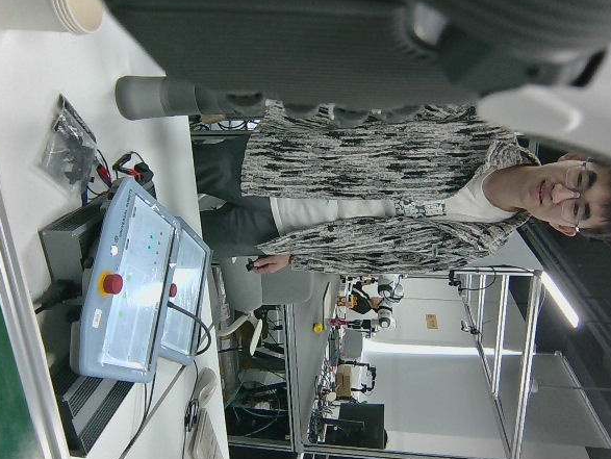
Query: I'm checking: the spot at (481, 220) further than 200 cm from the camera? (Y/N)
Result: N
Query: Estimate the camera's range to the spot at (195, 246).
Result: ~103.1 cm
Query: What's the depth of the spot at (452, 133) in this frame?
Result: ~116.1 cm
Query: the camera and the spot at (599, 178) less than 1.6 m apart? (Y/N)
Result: Y
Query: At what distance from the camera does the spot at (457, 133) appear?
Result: ~116.0 cm
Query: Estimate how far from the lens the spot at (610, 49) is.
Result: ~9.5 cm
